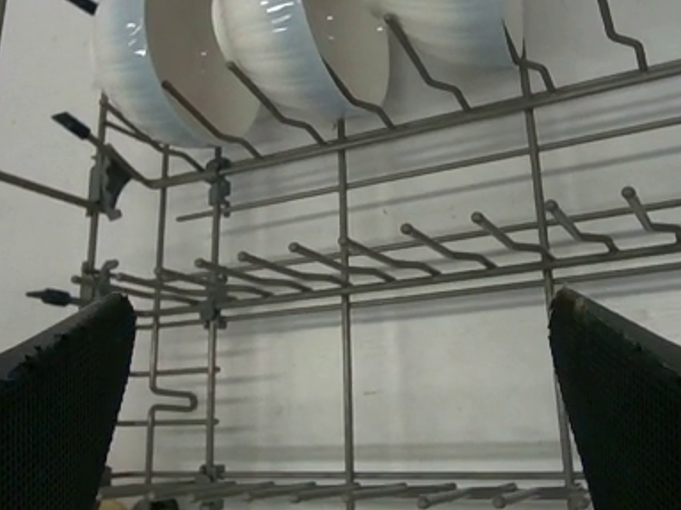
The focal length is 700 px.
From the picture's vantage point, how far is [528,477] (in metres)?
0.35

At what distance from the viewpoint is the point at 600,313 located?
0.13m

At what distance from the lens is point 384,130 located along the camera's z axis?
39.6 cm

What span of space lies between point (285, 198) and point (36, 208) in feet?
0.83

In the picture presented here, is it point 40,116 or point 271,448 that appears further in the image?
point 40,116

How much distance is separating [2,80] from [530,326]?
521 millimetres

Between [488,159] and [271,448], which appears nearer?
[488,159]

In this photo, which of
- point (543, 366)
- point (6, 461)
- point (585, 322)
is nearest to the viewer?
point (6, 461)

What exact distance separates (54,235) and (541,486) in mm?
405

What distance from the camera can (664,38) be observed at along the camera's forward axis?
35.0 cm

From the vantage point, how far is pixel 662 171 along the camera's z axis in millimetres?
342

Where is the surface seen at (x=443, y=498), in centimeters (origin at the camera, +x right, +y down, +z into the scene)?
(5.2, 12.1, 35.7)

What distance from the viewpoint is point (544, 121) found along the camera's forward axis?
1.213ft

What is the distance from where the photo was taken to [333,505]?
39.6 cm

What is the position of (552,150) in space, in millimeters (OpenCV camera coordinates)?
(112, -56, 367)

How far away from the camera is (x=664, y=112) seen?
34.4 centimetres

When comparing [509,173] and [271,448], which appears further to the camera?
[271,448]

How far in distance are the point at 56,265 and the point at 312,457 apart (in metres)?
0.27

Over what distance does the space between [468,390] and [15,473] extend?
0.30m

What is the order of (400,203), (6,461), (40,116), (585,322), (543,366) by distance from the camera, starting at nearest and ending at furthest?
(6,461)
(585,322)
(543,366)
(400,203)
(40,116)

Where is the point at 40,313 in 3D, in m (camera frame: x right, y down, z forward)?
(-0.232, 0.045, 0.544)

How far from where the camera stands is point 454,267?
38.6 centimetres

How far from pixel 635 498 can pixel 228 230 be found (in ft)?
1.22
